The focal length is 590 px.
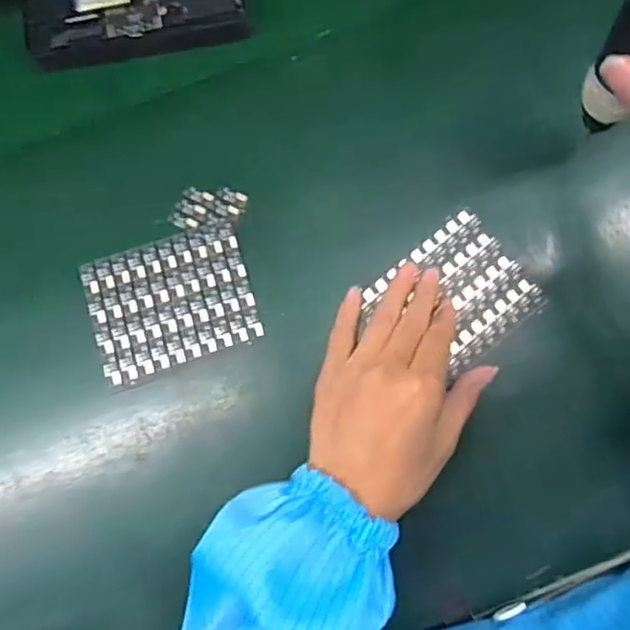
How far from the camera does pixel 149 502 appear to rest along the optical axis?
0.393 m

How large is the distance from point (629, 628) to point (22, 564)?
13.16 inches

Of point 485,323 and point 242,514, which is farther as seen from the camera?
point 485,323

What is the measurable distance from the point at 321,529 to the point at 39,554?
7.41 inches

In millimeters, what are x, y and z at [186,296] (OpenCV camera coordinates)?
(-79, -15, 396)

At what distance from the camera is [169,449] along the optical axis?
1.288 ft

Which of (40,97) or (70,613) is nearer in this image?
(70,613)

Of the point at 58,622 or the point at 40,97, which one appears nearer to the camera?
the point at 58,622

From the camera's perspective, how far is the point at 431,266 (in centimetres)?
37.5

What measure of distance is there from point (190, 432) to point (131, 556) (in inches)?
3.01

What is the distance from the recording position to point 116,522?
15.53 inches

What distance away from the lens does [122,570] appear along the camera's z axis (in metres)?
0.393

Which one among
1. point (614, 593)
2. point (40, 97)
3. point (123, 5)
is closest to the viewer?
point (614, 593)

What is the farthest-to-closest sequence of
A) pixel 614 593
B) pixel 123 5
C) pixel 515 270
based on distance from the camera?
pixel 123 5 > pixel 515 270 > pixel 614 593

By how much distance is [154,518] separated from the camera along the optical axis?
1.285 feet

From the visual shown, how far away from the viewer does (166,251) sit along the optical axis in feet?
1.307

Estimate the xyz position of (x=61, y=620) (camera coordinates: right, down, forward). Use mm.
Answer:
(-140, 171, 395)

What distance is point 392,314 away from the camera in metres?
0.355

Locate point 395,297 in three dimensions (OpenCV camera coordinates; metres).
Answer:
(0.051, -0.012, 0.361)

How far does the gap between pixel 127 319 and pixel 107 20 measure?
0.203 metres

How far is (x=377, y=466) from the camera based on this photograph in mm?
316

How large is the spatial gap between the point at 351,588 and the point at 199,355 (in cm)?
16.5
